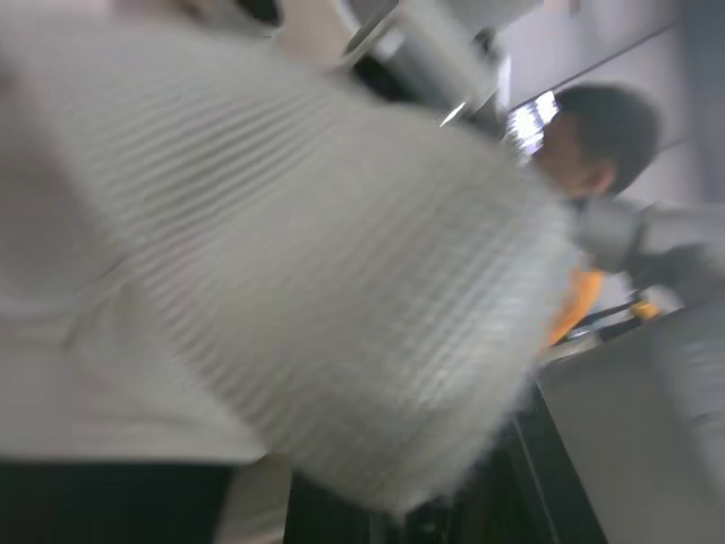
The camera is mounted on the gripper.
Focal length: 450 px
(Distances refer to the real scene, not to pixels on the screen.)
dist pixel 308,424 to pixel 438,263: 1 inch
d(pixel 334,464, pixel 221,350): 1 inch
